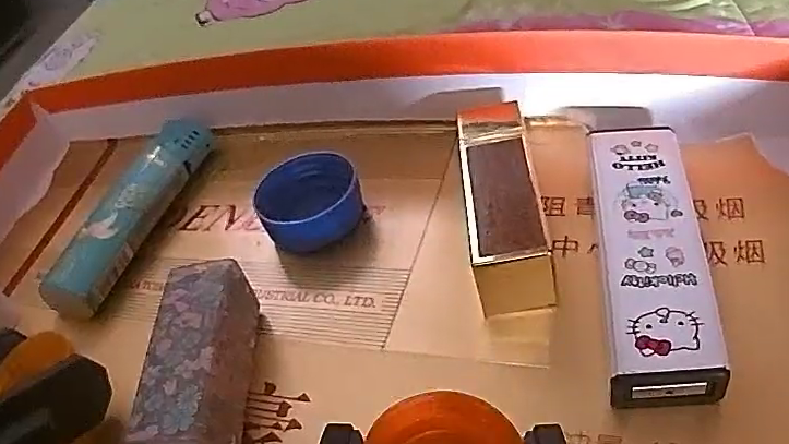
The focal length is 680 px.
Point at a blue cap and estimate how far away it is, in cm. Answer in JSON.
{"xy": [311, 200], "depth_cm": 18.9}
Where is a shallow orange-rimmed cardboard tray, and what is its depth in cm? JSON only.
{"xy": [712, 86], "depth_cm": 17.3}
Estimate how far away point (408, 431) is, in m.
0.125
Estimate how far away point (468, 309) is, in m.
0.160
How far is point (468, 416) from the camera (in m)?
0.123
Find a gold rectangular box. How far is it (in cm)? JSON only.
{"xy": [505, 219], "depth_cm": 15.2}
